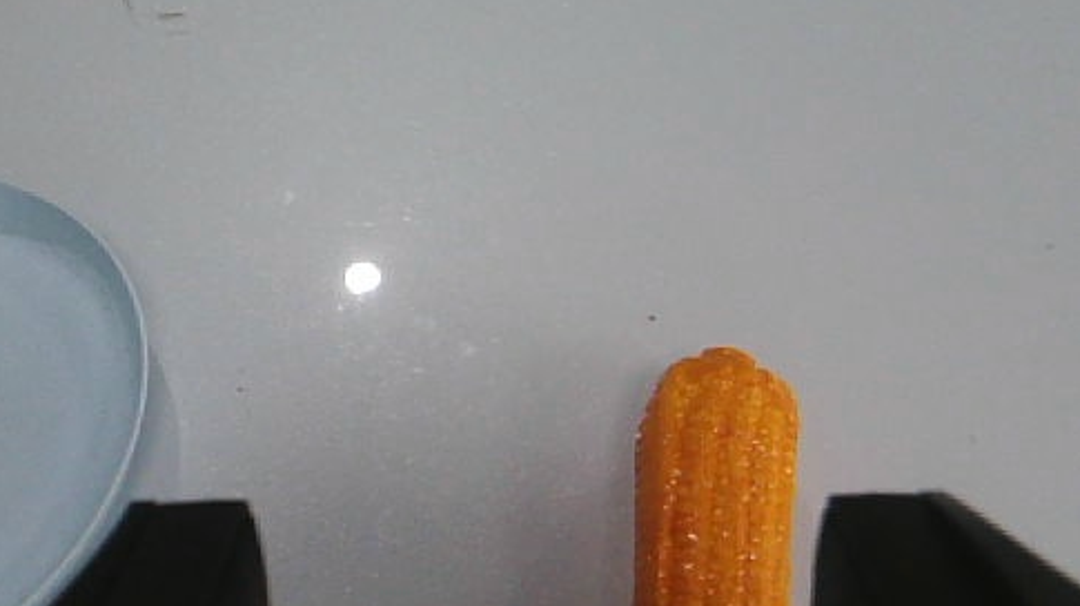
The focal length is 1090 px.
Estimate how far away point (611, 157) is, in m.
0.42
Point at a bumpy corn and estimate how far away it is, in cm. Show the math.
Pixel: (715, 448)
Endpoints: (635, 592), (787, 599)
Size in pixels = √((787 - 635)² + (599 - 592)²) = 152 px
Real size ≈ 3.9 cm
Distance from the camera = focal length × real size / size in pixels = 1090 × 3.9 / 152 = 28.0 cm
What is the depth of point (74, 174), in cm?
41.4
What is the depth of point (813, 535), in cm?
33.9
